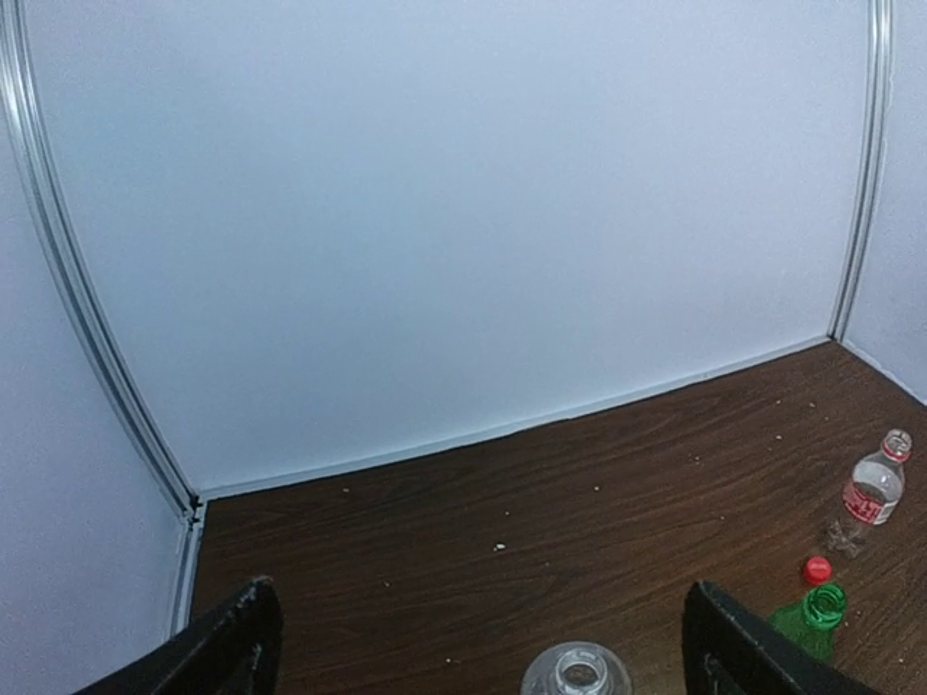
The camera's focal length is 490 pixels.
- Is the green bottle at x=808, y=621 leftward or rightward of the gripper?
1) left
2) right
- 2
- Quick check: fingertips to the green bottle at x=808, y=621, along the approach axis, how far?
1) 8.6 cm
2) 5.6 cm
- 1
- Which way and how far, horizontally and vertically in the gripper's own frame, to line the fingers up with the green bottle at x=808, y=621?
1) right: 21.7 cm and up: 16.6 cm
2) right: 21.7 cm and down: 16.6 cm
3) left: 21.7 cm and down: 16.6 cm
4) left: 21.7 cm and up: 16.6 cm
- 2
